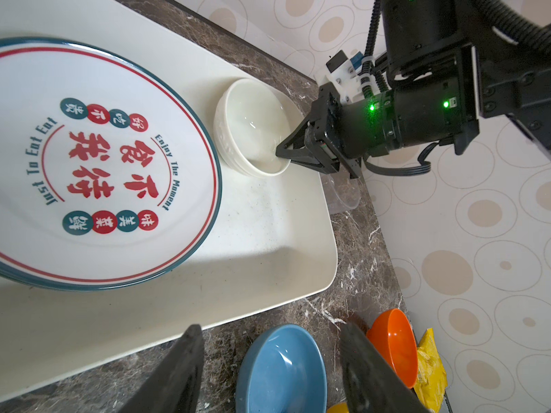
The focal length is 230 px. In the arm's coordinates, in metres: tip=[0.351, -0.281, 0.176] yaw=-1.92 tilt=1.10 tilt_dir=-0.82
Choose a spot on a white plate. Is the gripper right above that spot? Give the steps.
White plate: at (80, 161)
Spot straight below the gripper: (169, 335)
Offset right in the image ≈ -0.080 m
Offset up in the image ≈ 0.121 m
Image right, in the arm's axes = (cos(yaw), sin(yaw)) = (cos(-1.92), sin(-1.92)) = (-0.342, -0.940)
Image up, in the arm's axes = (-sin(yaw), cos(yaw)) = (0.940, -0.342)
Move = offset right × image right + offset up × image up = -0.080 × (-0.342, -0.940) + 0.121 × (0.940, -0.342) = (0.141, 0.034) m
Goal = tip + move = (0.351, -0.281) + (0.141, 0.034) = (0.492, -0.247) m
Length of the move = √(0.141² + 0.034²) = 0.145 m
Lined up (within 0.02 m)? 0.145 ≥ 0.02, so no
